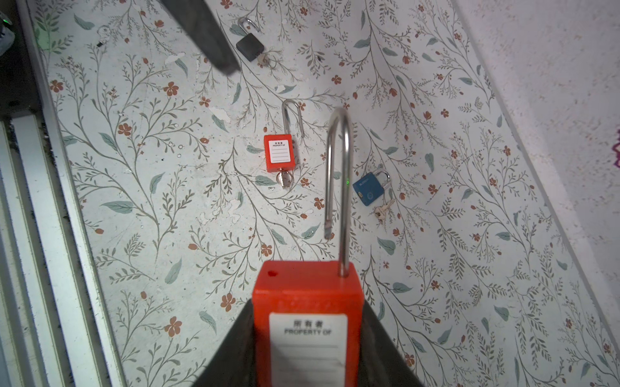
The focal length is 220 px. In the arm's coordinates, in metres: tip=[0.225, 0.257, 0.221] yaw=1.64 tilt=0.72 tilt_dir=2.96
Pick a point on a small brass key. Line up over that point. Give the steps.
Small brass key: at (383, 209)
Where the gripper would land: (305, 310)
Error right in the image ≈ 0.167 m
Error up in the image ≈ 0.073 m
Image right, in the arm's axes = (cos(yaw), sin(yaw)) = (cos(1.64), sin(1.64)) = (-0.069, 0.998)
Image up, in the arm's axes = (-sin(yaw), cos(yaw)) = (-0.998, -0.069)
Move = error right × image right + error up × image up = 0.167 × (-0.069, 0.998) + 0.073 × (-0.998, -0.069) = (-0.084, 0.162) m
Goal = tip + move = (0.225, 0.257) + (-0.084, 0.162) = (0.141, 0.419) m
Distance to move = √((-0.084)² + 0.162²) = 0.182 m
Lined up to begin with (within 0.02 m)? 0.182 ≥ 0.02, so no
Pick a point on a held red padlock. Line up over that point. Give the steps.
Held red padlock: at (307, 291)
Where the gripper would land: (305, 310)
Error right in the image ≈ -0.005 m
Error up in the image ≈ 0.012 m
Image right, in the arm's axes = (cos(yaw), sin(yaw)) = (cos(1.64), sin(1.64)) = (-0.069, 0.998)
Image up, in the arm's axes = (-sin(yaw), cos(yaw)) = (-0.998, -0.069)
Move = error right × image right + error up × image up = -0.005 × (-0.069, 0.998) + 0.012 × (-0.998, -0.069) = (-0.012, -0.006) m
Goal = tip + move = (0.225, 0.257) + (-0.012, -0.006) = (0.213, 0.251) m
Distance to move = √((-0.012)² + (-0.006)²) = 0.013 m
Lined up to begin with (within 0.02 m)? 0.013 < 0.02, so yes
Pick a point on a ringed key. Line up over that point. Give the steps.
Ringed key: at (284, 177)
Where the gripper would land: (305, 310)
Error right in the image ≈ 0.012 m (measured in the arm's xy plane; from this camera angle, the point appears left of the landing spot)
Error up in the image ≈ 0.111 m
Image right, in the arm's axes = (cos(yaw), sin(yaw)) = (cos(1.64), sin(1.64)) = (-0.069, 0.998)
Image up, in the arm's axes = (-sin(yaw), cos(yaw)) = (-0.998, -0.069)
Move = error right × image right + error up × image up = 0.012 × (-0.069, 0.998) + 0.111 × (-0.998, -0.069) = (-0.112, 0.004) m
Goal = tip + move = (0.225, 0.257) + (-0.112, 0.004) = (0.113, 0.261) m
Distance to move = √((-0.112)² + 0.004²) = 0.112 m
Lined up to begin with (within 0.02 m)? 0.112 ≥ 0.02, so no
